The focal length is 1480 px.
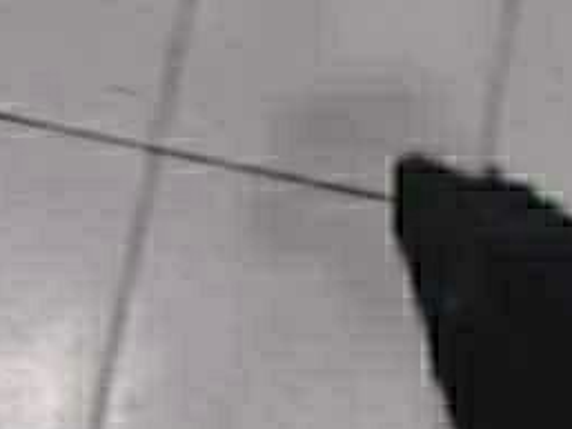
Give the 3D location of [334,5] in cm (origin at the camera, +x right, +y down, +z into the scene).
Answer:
(4.1, -17.6, 124.2)

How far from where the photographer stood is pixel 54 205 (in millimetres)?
1178

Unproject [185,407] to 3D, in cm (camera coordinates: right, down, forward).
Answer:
(-8.0, 15.5, 118.8)

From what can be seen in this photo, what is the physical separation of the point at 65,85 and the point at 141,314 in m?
0.195

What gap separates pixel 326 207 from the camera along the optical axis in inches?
48.28

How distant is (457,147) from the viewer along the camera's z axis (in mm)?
1243

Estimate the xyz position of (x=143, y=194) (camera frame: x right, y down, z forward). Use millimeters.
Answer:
(-115, -16, 1194)

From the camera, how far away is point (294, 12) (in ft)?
4.049

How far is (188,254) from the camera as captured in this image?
1198 mm

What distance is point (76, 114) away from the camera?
1.187 meters

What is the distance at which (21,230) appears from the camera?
1.171 metres

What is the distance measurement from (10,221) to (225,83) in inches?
8.24

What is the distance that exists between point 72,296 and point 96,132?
0.439 feet

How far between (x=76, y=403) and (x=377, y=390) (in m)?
0.245

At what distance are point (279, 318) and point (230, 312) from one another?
0.133ft

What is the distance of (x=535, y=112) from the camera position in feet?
4.174

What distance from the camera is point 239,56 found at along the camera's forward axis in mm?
1220

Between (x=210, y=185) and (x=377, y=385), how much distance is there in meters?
0.213
